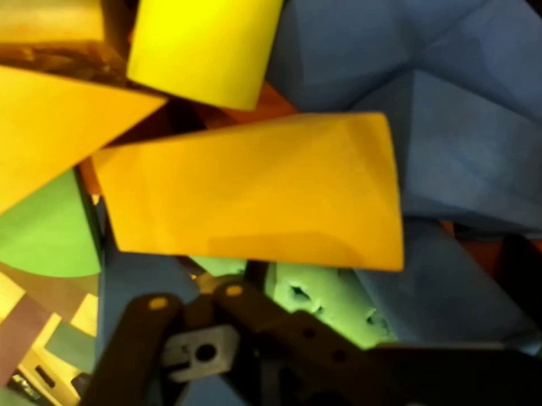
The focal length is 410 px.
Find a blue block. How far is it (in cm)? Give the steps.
Position in the image: (483, 161)
Edge pixels: (451, 220), (475, 94)
Size in the image = sqrt((475 - 451)**2 + (220 - 94)**2) = 128 px
Actual size ~ 4.0 cm
Depth = focal length * actual size / size in the image = 410 * 4.0 / 128 = 12.8 cm
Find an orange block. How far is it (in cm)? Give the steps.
Position in the image: (274, 189)
Edge pixels: (245, 125), (249, 257)
Size in the image = sqrt((249 - 245)**2 + (257 - 125)**2) = 132 px
Actual size ~ 4.2 cm
Depth = focal length * actual size / size in the image = 410 * 4.2 / 132 = 13.0 cm
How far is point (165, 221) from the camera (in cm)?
13.7
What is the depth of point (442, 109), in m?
0.124
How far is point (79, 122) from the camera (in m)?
0.121
